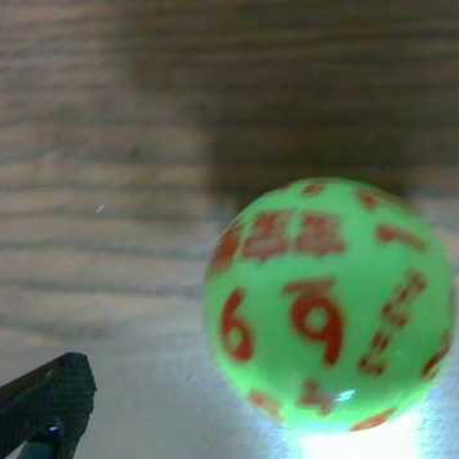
[request] Quick one: fingertip distance to the green ball? Roughly is fine. Say it as you would aloud.
[reply] twenty-seven millimetres
